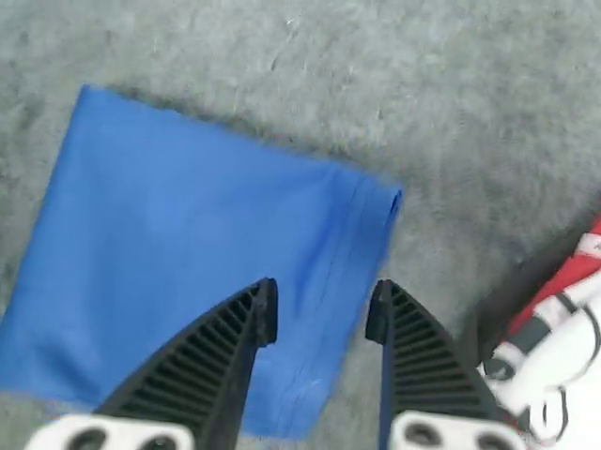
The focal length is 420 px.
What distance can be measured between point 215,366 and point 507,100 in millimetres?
236

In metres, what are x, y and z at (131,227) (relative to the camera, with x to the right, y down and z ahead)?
(-0.094, 0.001, 0.227)

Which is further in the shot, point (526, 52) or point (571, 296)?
point (526, 52)

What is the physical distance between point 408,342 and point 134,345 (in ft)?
0.558

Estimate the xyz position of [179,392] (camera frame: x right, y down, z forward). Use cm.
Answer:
(-2.7, 3.4, 8.8)

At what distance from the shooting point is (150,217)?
0.228 m

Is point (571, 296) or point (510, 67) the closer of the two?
point (571, 296)

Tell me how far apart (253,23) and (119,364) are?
7.99 inches

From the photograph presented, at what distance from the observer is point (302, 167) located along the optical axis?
23.4 centimetres

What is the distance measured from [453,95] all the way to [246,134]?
0.408 feet

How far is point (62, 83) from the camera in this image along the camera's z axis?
238 millimetres

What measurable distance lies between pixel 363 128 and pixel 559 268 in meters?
0.133

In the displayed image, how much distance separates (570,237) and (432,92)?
0.116m

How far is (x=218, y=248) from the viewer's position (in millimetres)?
229

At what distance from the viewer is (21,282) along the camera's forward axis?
8.83 inches

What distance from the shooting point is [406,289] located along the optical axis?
243 mm

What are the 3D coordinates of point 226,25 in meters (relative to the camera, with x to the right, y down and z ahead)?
(-0.047, -0.116, 0.246)

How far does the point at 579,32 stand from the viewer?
25.9 cm

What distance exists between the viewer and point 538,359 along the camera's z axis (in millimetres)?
199

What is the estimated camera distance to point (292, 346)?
0.230m
